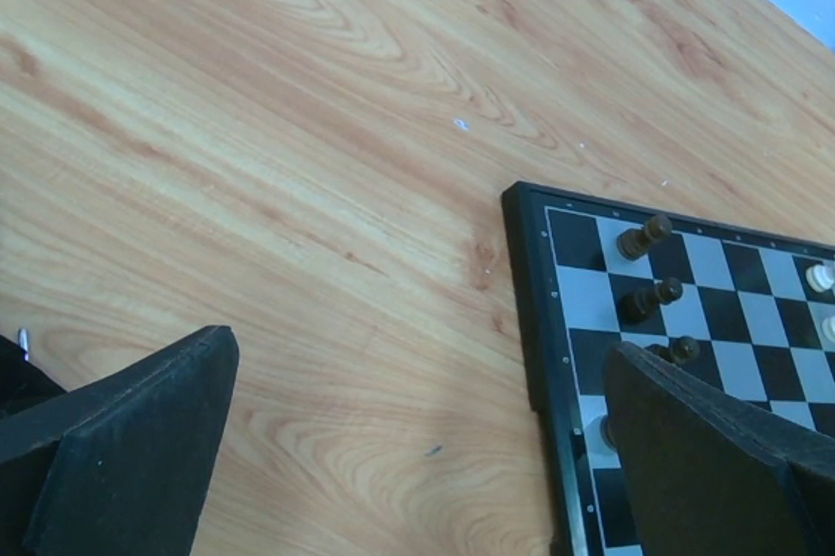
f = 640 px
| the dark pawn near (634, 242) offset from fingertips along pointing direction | 14.1 centimeters |
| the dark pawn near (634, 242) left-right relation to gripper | right |
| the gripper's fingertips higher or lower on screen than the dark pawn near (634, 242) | lower |
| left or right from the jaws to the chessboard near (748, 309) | right |
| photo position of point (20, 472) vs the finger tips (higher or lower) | lower |
